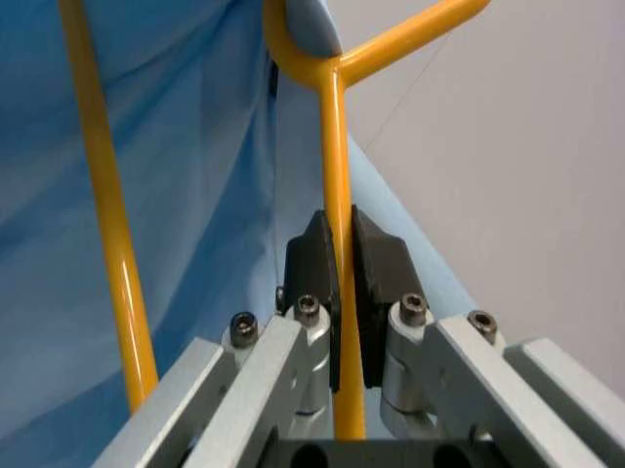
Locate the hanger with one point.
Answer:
(337,145)

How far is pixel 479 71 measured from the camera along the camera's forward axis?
1.672ft

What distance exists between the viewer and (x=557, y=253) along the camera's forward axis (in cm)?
47.9

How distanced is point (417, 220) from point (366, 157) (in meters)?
0.124

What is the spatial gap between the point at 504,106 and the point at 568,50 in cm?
9.7

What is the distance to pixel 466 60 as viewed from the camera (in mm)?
516

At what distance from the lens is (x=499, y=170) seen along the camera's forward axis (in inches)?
19.82

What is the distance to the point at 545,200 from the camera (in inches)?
18.97

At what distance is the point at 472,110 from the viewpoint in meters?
0.516

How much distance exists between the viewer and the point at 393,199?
20.52 inches

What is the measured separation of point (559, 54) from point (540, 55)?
2.3cm

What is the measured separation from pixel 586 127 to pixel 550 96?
0.059 meters

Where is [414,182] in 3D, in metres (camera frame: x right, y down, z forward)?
(0.184, -0.067, 0.553)

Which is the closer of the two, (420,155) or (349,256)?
(349,256)

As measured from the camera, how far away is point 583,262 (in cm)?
46.7

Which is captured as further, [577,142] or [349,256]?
[577,142]

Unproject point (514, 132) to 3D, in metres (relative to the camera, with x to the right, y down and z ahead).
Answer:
(0.321, -0.119, 0.494)
